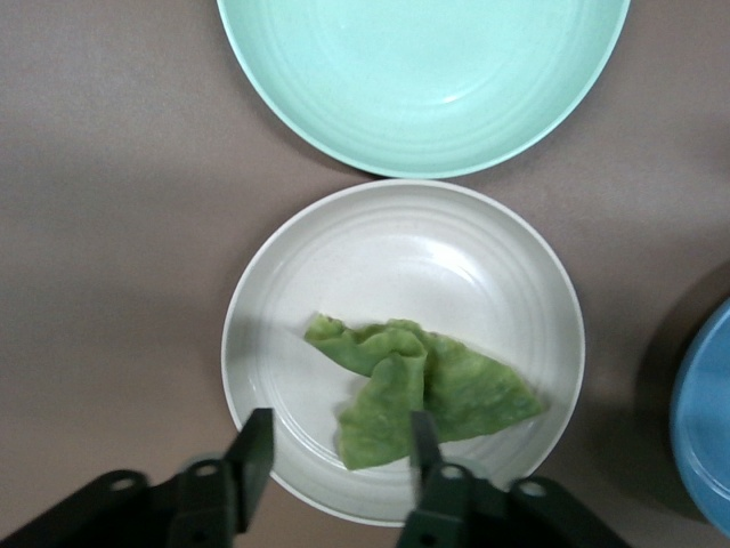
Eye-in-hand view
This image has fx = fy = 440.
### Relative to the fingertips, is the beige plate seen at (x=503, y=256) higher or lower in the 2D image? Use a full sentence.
In the 2D image, the beige plate seen at (x=503, y=256) appears higher than the fingertips.

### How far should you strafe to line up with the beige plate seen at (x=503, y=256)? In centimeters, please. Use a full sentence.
The lateral move that lines the hand up with the beige plate seen at (x=503, y=256) is 8.3 cm to the right.

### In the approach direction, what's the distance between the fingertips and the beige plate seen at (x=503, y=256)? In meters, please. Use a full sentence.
Depth-wise, along the approach, the beige plate seen at (x=503, y=256) lies in front of the fingers by 0.081 m.

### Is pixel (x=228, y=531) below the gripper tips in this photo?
Yes.

